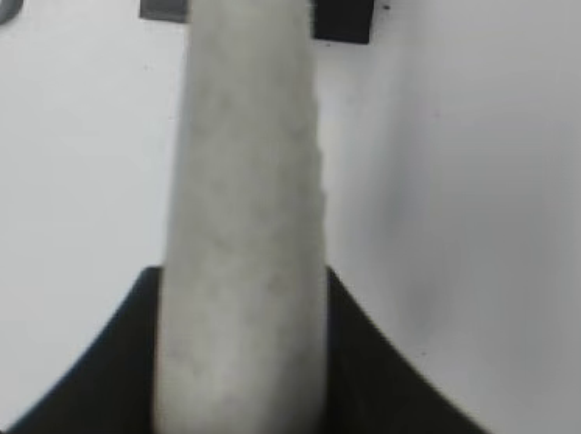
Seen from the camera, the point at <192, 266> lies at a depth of 9.3 cm.
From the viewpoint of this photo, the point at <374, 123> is 27.3 cm away.
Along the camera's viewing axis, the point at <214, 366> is 8.7 cm out.
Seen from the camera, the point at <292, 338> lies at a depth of 9.0 cm.
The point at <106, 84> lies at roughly 26.6 cm from the camera.
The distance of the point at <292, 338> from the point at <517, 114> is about 20.5 cm.
